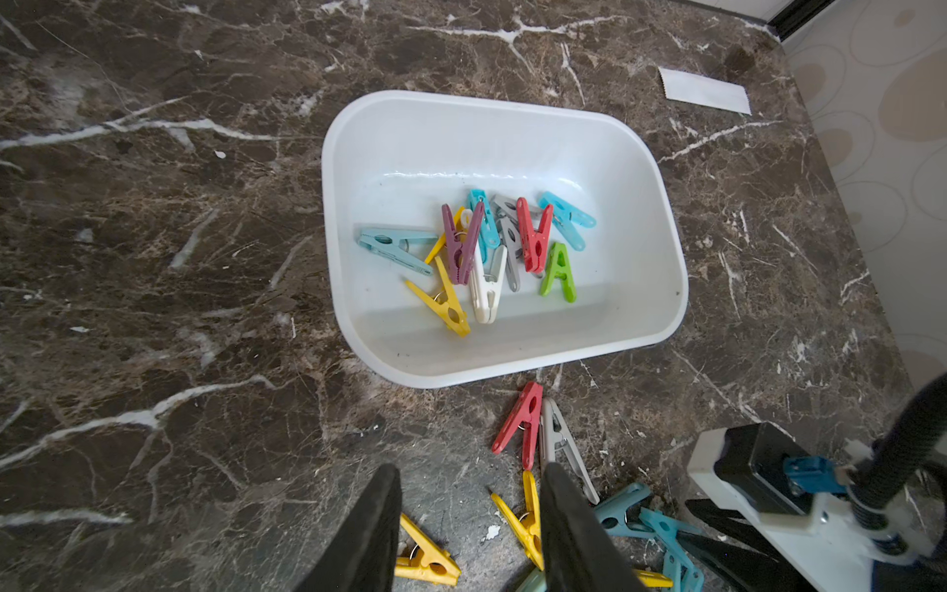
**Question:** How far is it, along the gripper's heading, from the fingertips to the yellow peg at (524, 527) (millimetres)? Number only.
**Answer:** 72

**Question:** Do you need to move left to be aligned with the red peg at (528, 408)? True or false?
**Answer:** false

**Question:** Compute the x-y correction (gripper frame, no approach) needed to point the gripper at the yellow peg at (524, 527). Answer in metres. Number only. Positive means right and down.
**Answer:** 0.038, 0.144

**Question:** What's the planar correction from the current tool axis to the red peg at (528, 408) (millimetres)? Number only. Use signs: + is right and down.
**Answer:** 43, 88

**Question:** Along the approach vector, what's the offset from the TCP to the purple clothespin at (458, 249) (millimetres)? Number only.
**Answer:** 157

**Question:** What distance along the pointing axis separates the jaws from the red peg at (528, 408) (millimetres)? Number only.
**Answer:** 117

